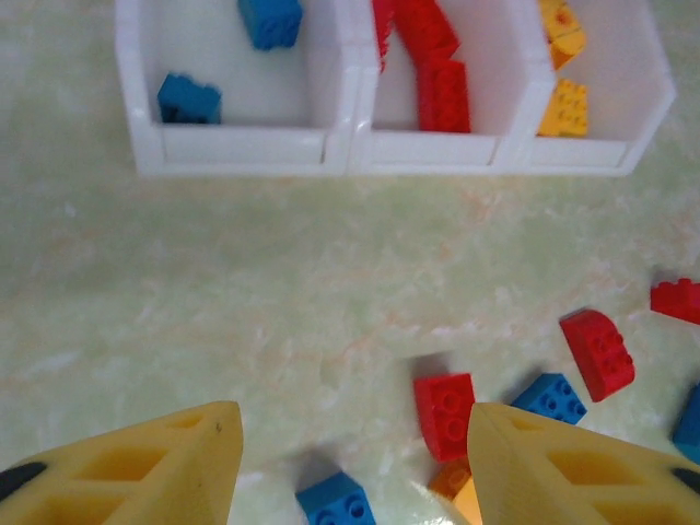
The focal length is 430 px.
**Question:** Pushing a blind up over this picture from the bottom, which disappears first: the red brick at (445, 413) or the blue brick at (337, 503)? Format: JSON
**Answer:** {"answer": "the blue brick"}

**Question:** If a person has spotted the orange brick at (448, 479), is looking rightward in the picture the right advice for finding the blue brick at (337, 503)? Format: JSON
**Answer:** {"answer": "no"}

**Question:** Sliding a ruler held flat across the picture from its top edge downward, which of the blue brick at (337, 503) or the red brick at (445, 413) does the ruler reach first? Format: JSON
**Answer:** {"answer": "the red brick"}

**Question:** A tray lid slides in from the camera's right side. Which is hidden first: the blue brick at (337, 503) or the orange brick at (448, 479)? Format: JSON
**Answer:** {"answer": "the orange brick"}

